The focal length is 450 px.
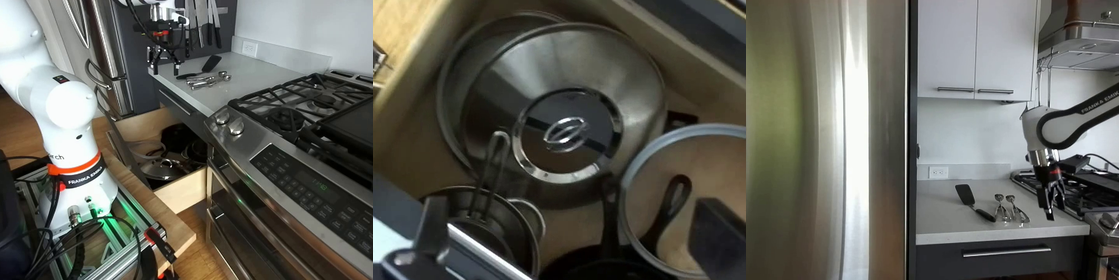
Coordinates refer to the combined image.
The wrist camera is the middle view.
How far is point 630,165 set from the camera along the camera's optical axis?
70.3 centimetres

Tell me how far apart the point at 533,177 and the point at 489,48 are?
199 mm

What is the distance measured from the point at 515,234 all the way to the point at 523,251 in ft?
0.100

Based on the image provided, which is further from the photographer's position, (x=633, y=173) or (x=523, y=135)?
(x=633, y=173)

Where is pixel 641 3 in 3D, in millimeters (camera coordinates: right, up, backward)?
(85, 146, -518)

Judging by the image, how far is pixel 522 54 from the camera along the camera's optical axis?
626 millimetres

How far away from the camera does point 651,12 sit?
1.710 feet

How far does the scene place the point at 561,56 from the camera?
64.0cm

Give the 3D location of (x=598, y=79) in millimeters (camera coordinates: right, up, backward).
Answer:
(52, 83, -655)

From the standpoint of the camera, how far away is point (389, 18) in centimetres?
112.8

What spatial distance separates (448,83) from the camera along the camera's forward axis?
675 millimetres

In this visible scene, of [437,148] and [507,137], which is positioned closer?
[507,137]

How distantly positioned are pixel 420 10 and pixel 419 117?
0.544 m

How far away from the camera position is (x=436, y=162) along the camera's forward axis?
0.708 meters

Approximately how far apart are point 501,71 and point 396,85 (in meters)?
0.150

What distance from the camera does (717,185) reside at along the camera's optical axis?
2.516ft
